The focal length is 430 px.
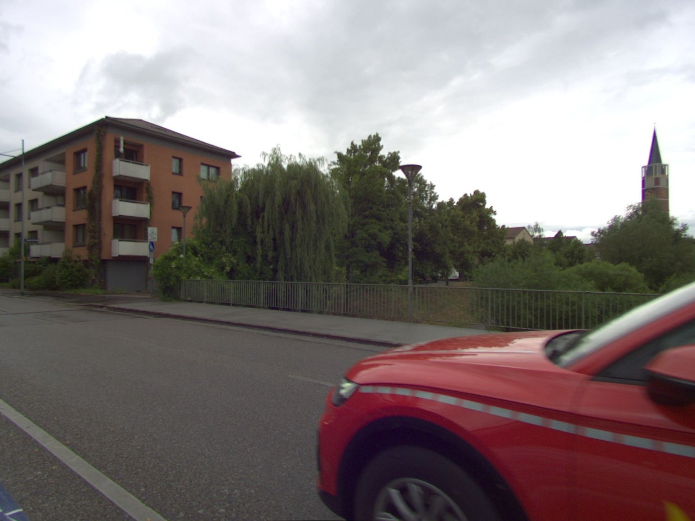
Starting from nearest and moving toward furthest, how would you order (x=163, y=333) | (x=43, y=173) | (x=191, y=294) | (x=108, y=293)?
(x=163, y=333)
(x=191, y=294)
(x=108, y=293)
(x=43, y=173)

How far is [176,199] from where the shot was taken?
34.2 m

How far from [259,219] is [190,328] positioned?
484 inches

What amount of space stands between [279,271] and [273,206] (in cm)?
327

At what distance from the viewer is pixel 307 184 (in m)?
23.1

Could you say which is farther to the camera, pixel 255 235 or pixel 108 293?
pixel 108 293

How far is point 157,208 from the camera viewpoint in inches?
1283

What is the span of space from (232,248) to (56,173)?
817 inches

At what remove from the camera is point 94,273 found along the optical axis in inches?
1163

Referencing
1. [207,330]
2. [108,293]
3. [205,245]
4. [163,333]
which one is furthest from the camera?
[108,293]

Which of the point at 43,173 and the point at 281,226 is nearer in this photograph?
the point at 281,226

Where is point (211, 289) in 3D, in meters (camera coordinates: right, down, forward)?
(-6.43, 1.33, 19.89)

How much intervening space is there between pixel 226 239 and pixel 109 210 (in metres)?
12.9

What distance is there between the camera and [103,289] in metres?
29.8

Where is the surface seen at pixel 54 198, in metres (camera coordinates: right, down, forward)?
(-25.68, -5.29, 36.22)

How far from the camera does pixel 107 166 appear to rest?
29481 millimetres

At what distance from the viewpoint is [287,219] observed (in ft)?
74.7

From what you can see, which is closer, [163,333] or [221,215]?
[163,333]

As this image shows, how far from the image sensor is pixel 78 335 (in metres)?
9.87

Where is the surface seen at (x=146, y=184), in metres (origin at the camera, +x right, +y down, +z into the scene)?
(-15.15, -5.55, 31.53)

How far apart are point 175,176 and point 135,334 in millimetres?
26942

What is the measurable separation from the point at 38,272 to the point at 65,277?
24.2ft

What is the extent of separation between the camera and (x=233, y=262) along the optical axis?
21204mm
